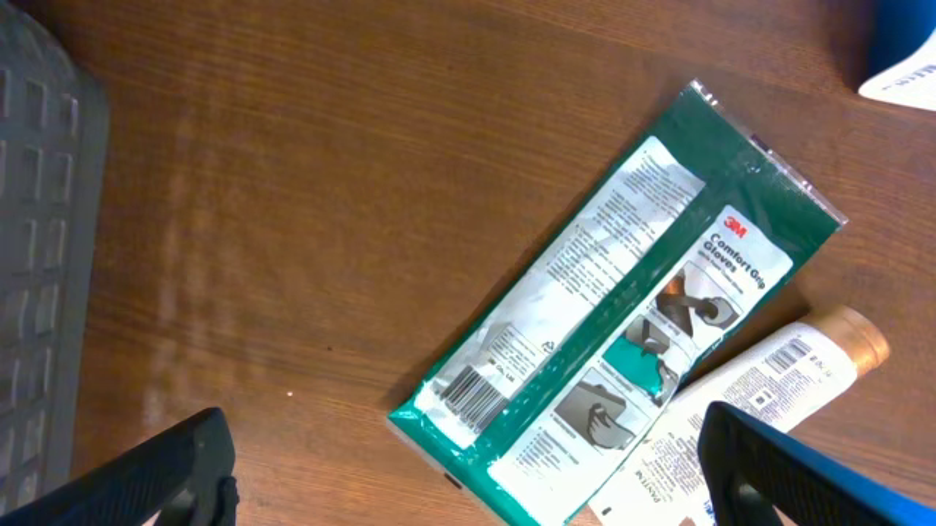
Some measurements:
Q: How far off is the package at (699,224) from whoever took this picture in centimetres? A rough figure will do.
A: 32 centimeters
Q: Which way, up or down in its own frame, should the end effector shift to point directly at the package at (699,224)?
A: Down
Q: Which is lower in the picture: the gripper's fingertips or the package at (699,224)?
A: The gripper's fingertips
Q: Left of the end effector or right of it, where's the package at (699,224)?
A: Right
